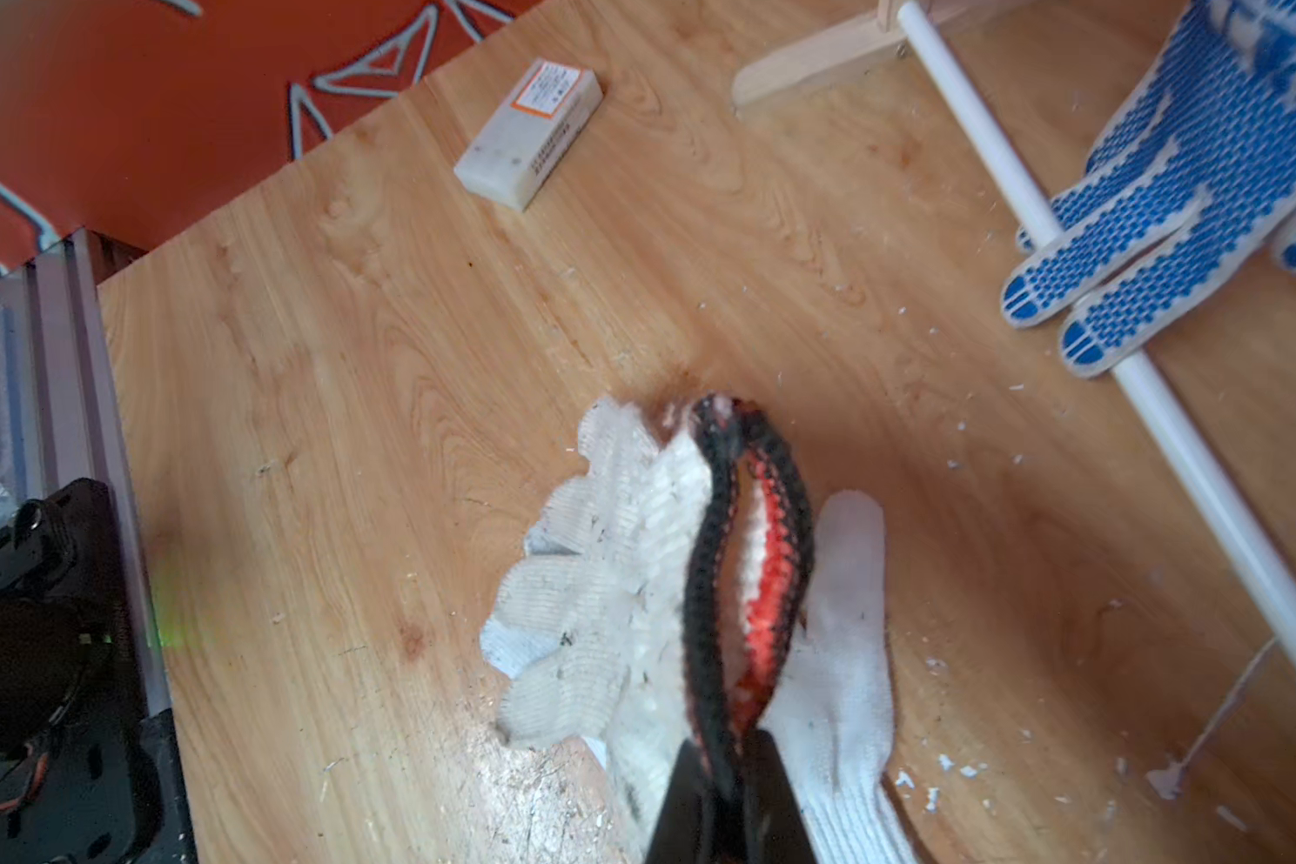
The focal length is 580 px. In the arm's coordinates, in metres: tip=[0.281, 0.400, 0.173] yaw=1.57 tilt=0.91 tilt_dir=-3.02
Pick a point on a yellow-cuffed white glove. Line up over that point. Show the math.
Yellow-cuffed white glove: pixel (842, 673)
Where the gripper would land: (790, 741)
Offset right in the picture ≈ 0.022 m
Offset up in the picture ≈ 0.023 m
Picture right, in the arm's axes = (cos(yaw), sin(yaw)) = (cos(1.57), sin(1.57)) = (0.001, 1.000)
Picture up, in the arm's axes = (-sin(yaw), cos(yaw)) = (-1.000, 0.001)
Move = offset right × picture right + offset up × picture up = 0.022 × (0.001, 1.000) + 0.023 × (-1.000, 0.001) = (-0.023, 0.022) m
Goal = tip + move = (0.281, 0.400) + (-0.023, 0.022) = (0.258, 0.422) m
Distance to move = √((-0.023)² + 0.022²) = 0.032 m
Lined up before the move (within 0.02 m)? 0.032 ≥ 0.02, so no
